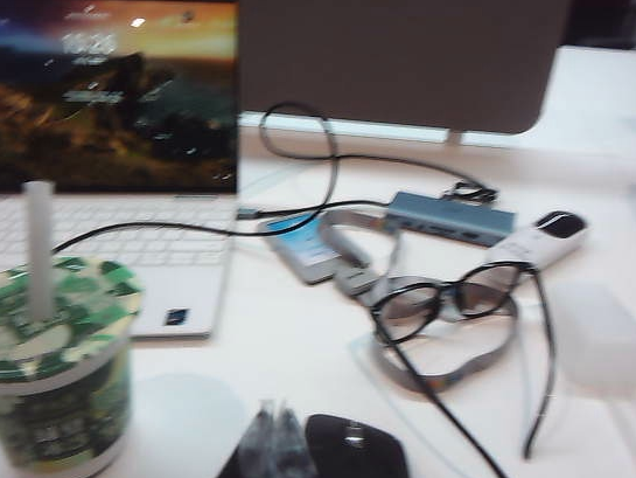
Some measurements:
Relative to where the hand is now, is the drink cup at x=48, y=381 left or right?
left
The drink cup at x=48, y=381: how far in front of the fingers, along the direction the hand points? Use inches.
3.4 inches
